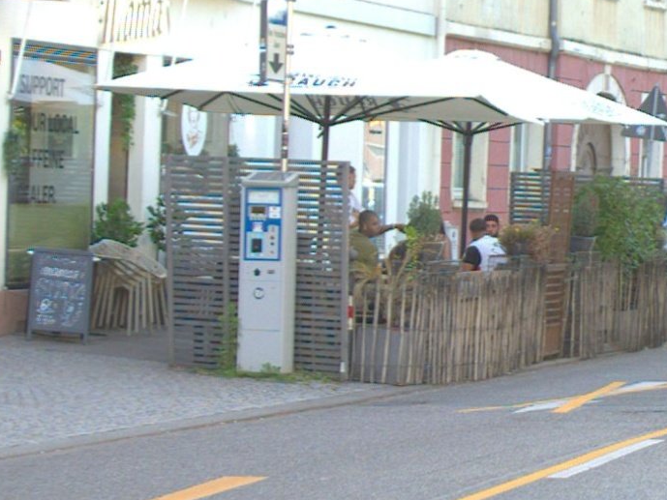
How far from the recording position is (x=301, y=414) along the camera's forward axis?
24151 mm

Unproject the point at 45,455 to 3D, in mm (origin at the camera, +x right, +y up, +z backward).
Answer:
(-1719, -1217, -19801)

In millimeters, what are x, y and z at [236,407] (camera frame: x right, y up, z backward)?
(-699, -1133, -23981)

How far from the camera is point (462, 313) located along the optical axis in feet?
92.0

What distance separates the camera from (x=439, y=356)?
2765cm

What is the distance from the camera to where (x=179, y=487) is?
57.3 ft

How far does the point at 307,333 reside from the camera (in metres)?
27.3

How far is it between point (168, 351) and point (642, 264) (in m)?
6.59

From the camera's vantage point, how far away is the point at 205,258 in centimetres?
2832

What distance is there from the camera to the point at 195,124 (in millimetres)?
34159

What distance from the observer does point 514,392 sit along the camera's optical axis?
26756 millimetres

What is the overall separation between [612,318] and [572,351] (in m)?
1.40

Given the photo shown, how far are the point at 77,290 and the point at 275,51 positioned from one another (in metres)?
2.80

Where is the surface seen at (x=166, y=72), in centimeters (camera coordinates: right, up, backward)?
(-148, 157, -2944)

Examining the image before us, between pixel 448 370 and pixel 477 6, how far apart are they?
16541 mm

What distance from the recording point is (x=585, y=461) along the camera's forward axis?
19.2 m
